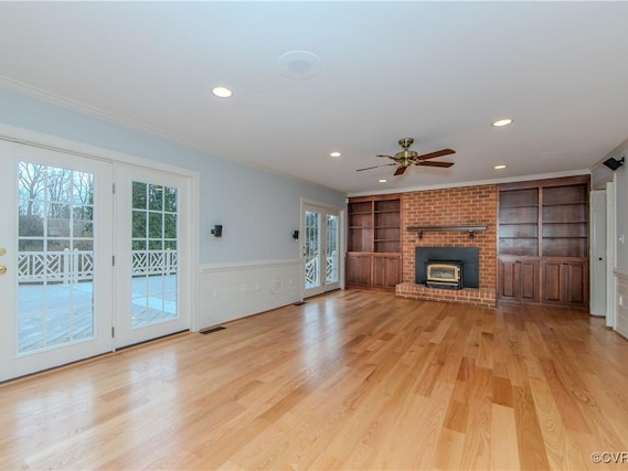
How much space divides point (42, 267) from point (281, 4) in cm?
288

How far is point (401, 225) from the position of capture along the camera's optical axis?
269 inches

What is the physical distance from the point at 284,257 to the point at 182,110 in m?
3.14

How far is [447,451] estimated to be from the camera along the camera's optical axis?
1.71 metres

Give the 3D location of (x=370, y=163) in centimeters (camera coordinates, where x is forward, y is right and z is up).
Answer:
(470, 87, 112)

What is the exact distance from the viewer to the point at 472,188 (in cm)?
606

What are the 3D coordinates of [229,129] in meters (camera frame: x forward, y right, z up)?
(3.32, -0.96, 1.19)

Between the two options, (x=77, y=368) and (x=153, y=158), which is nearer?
(x=77, y=368)

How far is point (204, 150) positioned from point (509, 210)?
559 centimetres

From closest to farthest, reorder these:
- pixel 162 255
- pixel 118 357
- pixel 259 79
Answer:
pixel 259 79 → pixel 118 357 → pixel 162 255

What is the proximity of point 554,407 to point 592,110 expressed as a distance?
2636 millimetres

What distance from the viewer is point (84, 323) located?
2.87m

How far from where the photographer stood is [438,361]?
3.00 m

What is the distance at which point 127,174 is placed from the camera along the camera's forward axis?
3.17 m

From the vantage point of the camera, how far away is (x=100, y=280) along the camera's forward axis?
296 cm

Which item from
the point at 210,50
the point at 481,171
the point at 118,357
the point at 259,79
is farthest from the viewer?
the point at 481,171

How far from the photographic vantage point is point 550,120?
3.07 metres

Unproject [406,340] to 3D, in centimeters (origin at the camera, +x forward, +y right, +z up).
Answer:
(362, 111, -126)

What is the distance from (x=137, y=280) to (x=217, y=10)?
2816 millimetres

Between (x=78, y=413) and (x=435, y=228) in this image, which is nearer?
(x=78, y=413)

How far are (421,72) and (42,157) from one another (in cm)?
324

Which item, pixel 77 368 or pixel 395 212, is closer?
pixel 77 368

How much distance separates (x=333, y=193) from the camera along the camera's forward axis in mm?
6994
